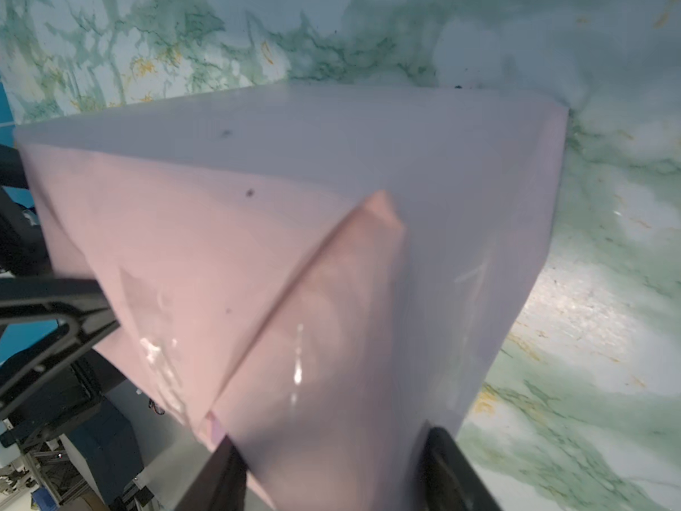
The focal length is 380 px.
<question>does the gripper need to shift left to line up with the pink sheet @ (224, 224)
Yes or no?</question>
<answer>Yes.</answer>
<question>From where this photo was taken, how far away is the pink sheet (metres)? Leave out the unit.</question>
<answer>0.073</answer>
<question>tell me up or down in the wrist image to point at the pink sheet</question>
<answer>up</answer>
